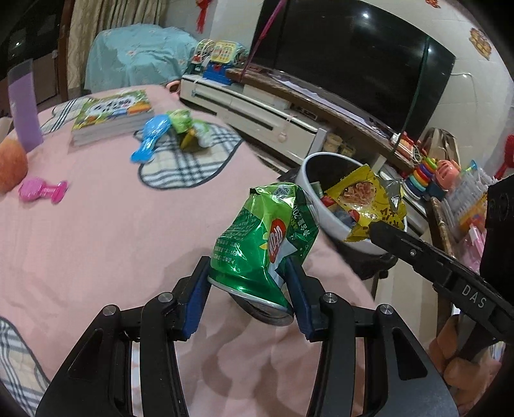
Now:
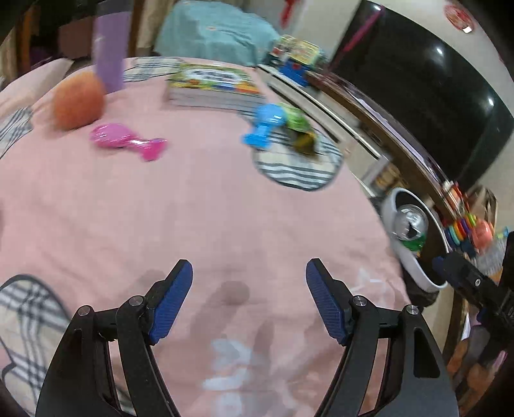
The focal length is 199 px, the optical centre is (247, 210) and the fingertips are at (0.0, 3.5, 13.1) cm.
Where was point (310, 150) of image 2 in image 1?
[197, 147]
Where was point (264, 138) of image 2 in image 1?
[148, 151]
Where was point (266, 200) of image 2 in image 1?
[144, 209]
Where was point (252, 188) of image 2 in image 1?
[134, 201]
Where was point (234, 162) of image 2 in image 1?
[122, 182]
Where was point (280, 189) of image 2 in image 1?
[160, 195]
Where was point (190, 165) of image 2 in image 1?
[84, 197]
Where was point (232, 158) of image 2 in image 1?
[120, 179]
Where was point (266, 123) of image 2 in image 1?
[150, 136]
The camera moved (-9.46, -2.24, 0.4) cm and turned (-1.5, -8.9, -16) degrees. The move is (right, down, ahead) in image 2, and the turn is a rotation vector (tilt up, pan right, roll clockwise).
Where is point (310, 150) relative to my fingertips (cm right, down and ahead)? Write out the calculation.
Same point in image 1: (197, 147)
Lens distortion: too large to triangulate
Depth by eye ≈ 27.1 cm
Right of the camera ≈ 9.3 cm
Down from the camera ≈ -8.8 cm
Offset = (right, down, depth) - fingertips = (9.3, -8.8, 27.1) - (0.0, 3.5, 13.1) = (9.3, -12.3, 14.0) cm
Between the fingers? no
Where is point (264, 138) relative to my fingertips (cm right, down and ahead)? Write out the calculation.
Same point in image 1: (148, 151)
Lens distortion: too large to triangulate
Depth by eye ≈ 25.8 cm
Right of the camera ≈ 2.4 cm
Down from the camera ≈ -9.8 cm
Offset = (right, down, depth) - fingertips = (2.4, -9.8, 25.8) - (0.0, 3.5, 13.1) = (2.4, -13.3, 12.7) cm
Between the fingers? no
